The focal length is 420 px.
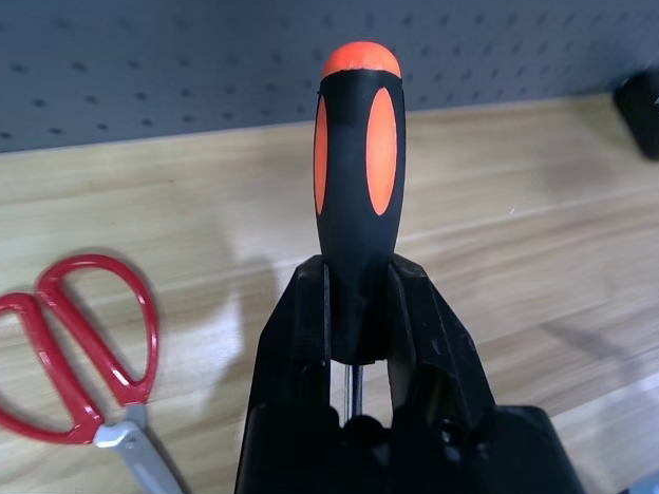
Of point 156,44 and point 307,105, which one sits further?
point 307,105

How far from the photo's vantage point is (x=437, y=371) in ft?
0.255

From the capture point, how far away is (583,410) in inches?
10.79

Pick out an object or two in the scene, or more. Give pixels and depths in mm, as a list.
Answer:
- slim screwdriver (359,160): 110 mm
- red-handled scissors (81,353): 215 mm

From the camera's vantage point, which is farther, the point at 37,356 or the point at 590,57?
the point at 590,57

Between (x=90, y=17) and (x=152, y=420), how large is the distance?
0.630 feet

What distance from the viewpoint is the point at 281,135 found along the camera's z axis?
286mm

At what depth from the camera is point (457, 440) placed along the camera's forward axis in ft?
0.213

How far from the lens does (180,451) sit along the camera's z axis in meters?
0.212

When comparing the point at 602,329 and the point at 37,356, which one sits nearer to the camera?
the point at 37,356

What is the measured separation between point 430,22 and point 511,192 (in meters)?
0.148

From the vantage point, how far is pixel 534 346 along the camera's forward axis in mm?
281

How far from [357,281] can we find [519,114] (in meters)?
0.308

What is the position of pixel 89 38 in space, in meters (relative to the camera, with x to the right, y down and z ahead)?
(-0.107, -0.093, 0.183)

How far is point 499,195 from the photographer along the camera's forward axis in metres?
0.317

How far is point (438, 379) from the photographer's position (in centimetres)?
7.8

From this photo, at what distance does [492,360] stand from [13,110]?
1.005 ft

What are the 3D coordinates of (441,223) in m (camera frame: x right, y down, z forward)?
(0.079, -0.017, 0.296)
